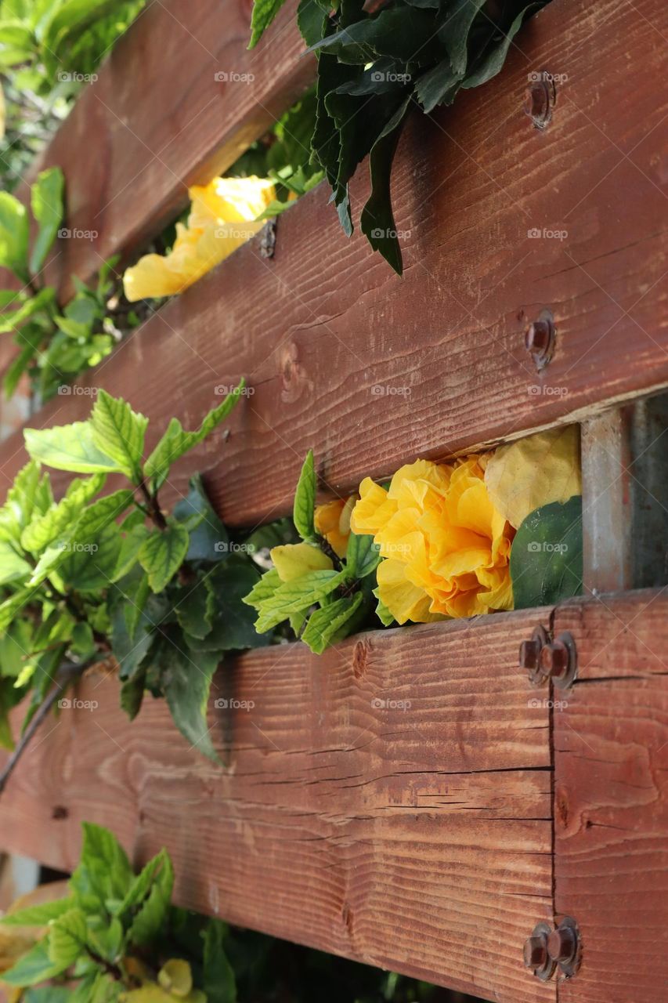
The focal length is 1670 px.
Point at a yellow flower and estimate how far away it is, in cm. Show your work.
Pixel: (438, 541)
Opposite edges: (401, 468), (474, 615)
Span in pixels = √((474 - 401)² + (615 - 468)²) = 164 px
Physical span ≈ 8.1 cm
Distance from the camera = focal length · physical span / span in pixels = 1670 · 8.1 / 164 = 82.5 cm
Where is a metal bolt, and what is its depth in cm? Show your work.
Pixel: (542, 338)
Opposite edges: (539, 369), (543, 310)
Span in pixels = √((543 - 539)² + (369 - 310)²) = 59 px
Physical span ≈ 2.7 cm
Distance from the camera = focal length · physical span / span in pixels = 1670 · 2.7 / 59 = 76.4 cm
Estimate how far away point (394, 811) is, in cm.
85.8
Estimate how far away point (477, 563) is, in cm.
81.5
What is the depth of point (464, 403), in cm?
81.1
